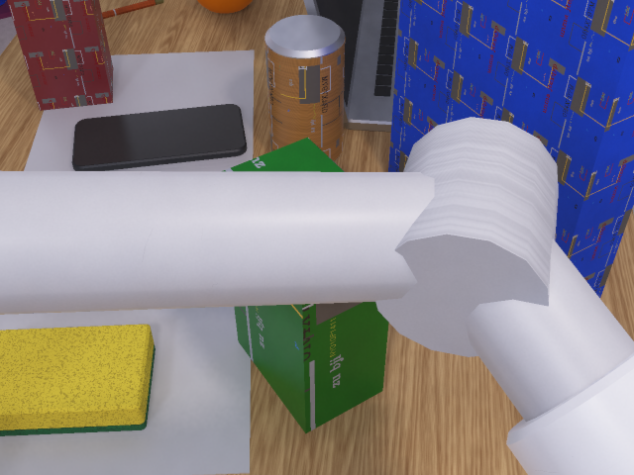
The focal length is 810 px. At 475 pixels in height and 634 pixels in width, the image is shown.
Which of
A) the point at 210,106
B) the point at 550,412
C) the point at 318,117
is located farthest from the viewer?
the point at 210,106

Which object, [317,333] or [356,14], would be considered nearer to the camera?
[317,333]

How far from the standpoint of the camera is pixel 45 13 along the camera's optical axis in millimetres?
727

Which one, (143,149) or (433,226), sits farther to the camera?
(143,149)

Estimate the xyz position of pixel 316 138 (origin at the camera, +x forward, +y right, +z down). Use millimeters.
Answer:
(700, 0, -86)

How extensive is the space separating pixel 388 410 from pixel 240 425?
0.100 metres

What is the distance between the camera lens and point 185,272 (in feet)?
0.901

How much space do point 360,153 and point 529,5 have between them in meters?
0.281

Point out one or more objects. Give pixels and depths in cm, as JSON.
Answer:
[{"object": "phone", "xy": [158, 138], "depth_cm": 74.8}, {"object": "pencil", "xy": [131, 8], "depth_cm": 93.5}, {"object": "sponge", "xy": [65, 381], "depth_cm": 52.8}, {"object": "can", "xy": [306, 82], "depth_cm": 65.9}]

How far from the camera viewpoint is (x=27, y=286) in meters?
0.264

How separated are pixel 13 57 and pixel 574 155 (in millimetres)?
627

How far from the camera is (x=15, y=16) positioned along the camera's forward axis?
0.724 m

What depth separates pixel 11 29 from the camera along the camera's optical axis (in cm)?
222.5

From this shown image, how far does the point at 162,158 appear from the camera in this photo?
72.8 centimetres

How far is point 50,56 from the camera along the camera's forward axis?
2.484 ft

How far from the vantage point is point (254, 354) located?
0.562 meters

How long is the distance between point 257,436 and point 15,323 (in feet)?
0.685

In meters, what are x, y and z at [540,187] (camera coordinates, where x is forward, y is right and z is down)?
(0.310, 0.085, -0.019)
